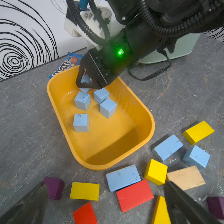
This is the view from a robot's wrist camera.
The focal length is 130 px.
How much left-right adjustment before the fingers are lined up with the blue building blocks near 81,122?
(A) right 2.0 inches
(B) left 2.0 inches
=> B
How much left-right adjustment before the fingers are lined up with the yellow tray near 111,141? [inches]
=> right 0.5 inches
